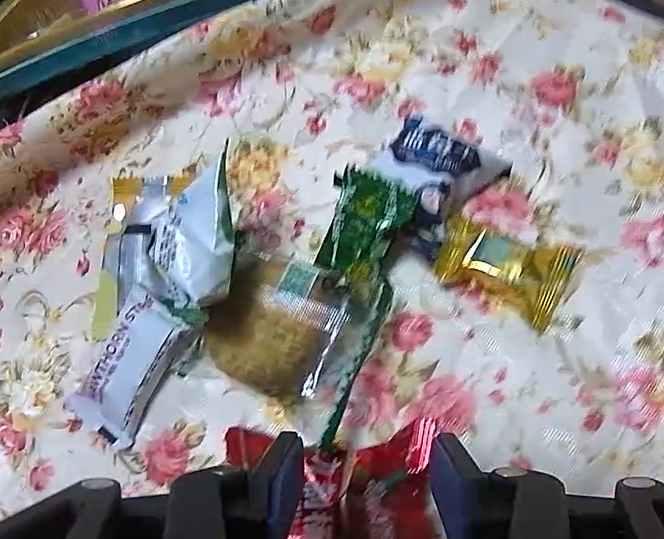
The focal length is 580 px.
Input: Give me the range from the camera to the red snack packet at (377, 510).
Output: Roughly 17.0 cm
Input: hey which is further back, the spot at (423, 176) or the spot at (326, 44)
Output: The spot at (326, 44)
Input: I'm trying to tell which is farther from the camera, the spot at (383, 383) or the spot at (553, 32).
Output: The spot at (553, 32)
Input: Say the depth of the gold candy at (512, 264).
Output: Roughly 20.7 cm
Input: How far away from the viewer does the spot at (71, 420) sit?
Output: Roughly 23.5 cm
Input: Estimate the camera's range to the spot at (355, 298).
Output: Roughly 20.5 cm
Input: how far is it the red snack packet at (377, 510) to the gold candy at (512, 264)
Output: Roughly 10.0 cm
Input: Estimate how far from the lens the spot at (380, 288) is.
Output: Roughly 20.8 cm
